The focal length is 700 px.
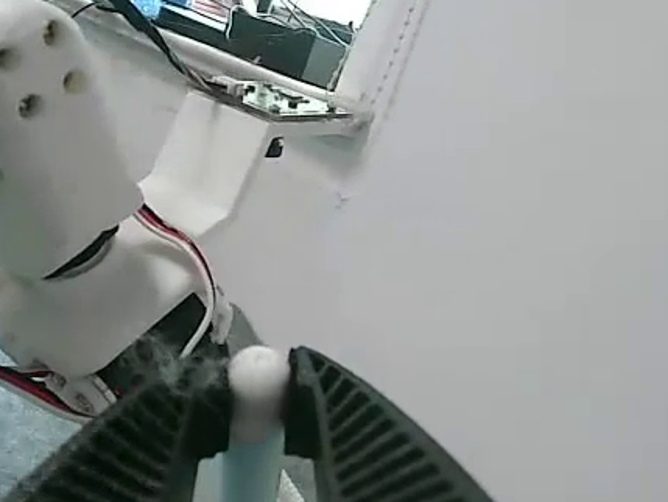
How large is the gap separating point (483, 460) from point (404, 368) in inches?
4.26

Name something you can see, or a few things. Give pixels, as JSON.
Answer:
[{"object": "white-tipped teal pen", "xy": [251, 476]}]

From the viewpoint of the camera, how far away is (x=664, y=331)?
50.9 cm

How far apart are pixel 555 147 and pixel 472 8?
6.60 inches

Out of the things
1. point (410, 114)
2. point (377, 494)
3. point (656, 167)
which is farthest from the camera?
point (410, 114)

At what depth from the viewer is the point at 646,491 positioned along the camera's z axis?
506mm

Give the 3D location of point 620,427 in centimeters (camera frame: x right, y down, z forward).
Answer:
(20.6, 12.7, 52.2)

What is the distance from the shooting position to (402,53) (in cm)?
70.6

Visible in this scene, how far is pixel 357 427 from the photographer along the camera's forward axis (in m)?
0.106

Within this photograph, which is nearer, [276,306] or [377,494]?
[377,494]

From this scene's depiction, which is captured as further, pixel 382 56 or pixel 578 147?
pixel 382 56

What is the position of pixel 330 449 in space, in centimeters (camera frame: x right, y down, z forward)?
(0.0, 2.8, 10.2)

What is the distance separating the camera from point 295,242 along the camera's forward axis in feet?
2.577

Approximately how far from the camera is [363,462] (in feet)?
0.324

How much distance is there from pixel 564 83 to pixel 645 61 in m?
0.063

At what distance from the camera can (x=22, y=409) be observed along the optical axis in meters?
0.520

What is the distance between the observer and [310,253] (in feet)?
2.509

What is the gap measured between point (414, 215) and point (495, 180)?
0.090m
